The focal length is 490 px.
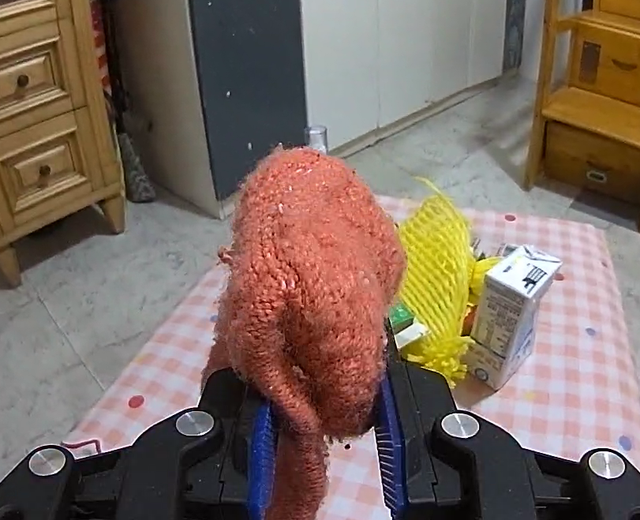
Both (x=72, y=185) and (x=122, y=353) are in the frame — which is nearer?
(x=122, y=353)

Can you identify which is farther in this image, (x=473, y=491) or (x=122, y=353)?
(x=122, y=353)

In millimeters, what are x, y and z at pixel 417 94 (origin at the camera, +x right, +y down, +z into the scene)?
(415, -695, 1945)

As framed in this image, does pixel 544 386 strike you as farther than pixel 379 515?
Yes

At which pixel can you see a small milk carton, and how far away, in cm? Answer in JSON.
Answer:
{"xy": [514, 323], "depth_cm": 34.2}

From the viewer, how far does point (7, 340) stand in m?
1.036

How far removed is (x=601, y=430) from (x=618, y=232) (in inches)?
46.75

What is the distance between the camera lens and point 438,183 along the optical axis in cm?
159.3

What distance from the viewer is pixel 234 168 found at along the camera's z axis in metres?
1.404

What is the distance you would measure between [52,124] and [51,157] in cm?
9.0

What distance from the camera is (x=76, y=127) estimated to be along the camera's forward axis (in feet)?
3.778

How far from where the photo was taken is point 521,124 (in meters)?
2.004

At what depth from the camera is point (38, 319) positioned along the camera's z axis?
1.107 metres

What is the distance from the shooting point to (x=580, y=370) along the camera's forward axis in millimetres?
394

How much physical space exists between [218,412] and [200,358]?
367 mm

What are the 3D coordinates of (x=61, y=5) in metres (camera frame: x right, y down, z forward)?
(-0.651, -0.616, 0.963)

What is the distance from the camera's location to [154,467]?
0.068 meters

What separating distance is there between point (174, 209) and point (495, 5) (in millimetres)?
1886
